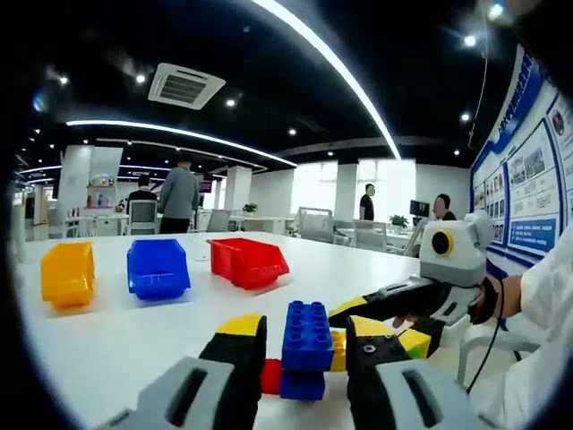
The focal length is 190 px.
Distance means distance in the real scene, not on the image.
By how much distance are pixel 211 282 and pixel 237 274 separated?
0.070m

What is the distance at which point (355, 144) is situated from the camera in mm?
4047

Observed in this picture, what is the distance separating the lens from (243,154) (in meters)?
4.984

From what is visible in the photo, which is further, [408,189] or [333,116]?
[408,189]

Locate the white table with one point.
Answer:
[135,331]

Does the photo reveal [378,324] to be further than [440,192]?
No

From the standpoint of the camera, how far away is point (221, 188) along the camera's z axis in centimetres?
546.9

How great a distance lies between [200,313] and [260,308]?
3.86 inches

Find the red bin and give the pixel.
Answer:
(248, 262)

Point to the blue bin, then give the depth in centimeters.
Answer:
(157, 267), 32.9 centimeters

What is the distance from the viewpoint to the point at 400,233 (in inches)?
104.38

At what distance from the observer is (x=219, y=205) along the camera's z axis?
544.8cm

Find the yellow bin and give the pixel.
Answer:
(67, 275)

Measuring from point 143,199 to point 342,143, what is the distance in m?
4.298

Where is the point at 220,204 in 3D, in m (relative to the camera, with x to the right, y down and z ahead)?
(-2.433, -0.815, 5.450)

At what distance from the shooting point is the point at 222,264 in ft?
1.285

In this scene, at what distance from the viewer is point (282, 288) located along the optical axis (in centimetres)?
38.5

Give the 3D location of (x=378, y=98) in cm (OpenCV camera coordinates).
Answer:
(123.4, -207.4, 224.9)

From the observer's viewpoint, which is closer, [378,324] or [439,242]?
[378,324]

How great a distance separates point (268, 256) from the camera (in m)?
0.437

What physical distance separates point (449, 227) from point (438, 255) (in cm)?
3.2
